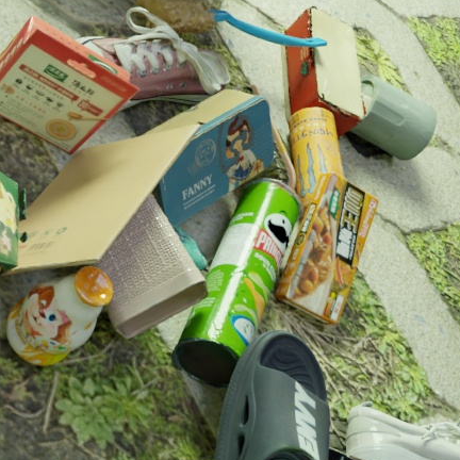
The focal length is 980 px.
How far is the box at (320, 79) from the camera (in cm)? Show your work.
Edge pixels: (322, 11), (339, 135)
Physical span ~ 16.5 cm
Apparent span = sqrt((339 - 322)**2 + (135 - 11)**2) = 125 px
Distance from the camera = focal length * physical span / apparent span = 980 * 16.5 / 125 = 129.4 cm
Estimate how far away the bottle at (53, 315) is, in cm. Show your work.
Edge pixels: (16, 354), (104, 272)
Physical span ~ 10.0 cm
Apparent span = sqrt((104 - 16)**2 + (354 - 272)**2) = 120 px
Distance from the camera = focal length * physical span / apparent span = 980 * 10.0 / 120 = 81.7 cm
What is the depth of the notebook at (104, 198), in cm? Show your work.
Edge pixels: (12, 271), (196, 126)
Physical span ~ 21.1 cm
Apparent span = sqrt((196 - 12)**2 + (271 - 126)**2) = 234 px
Distance from the camera = focal length * physical span / apparent span = 980 * 21.1 / 234 = 88.4 cm
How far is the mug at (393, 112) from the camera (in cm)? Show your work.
Edge pixels: (361, 85), (435, 125)
Physical span ~ 11.4 cm
Apparent span = sqrt((435 - 361)**2 + (125 - 85)**2) = 84 px
Distance from the camera = focal length * physical span / apparent span = 980 * 11.4 / 84 = 133.0 cm
